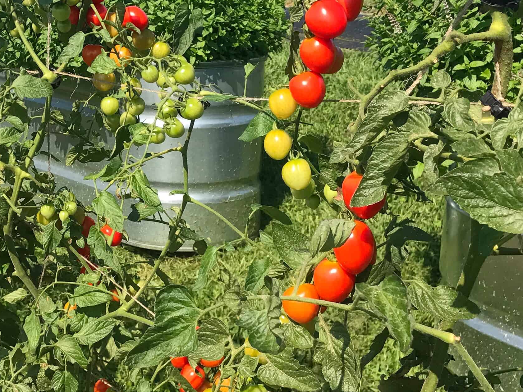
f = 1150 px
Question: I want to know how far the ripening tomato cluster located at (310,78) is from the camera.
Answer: approx. 1096 millimeters

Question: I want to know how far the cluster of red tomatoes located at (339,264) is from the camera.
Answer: approx. 1102 millimeters

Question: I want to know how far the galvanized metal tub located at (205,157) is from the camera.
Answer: approx. 3266 millimeters

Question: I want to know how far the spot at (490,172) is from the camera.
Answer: approx. 959 millimeters

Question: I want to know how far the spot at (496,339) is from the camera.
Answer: approx. 2445 millimeters

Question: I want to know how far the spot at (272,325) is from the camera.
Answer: approx. 1079 millimeters

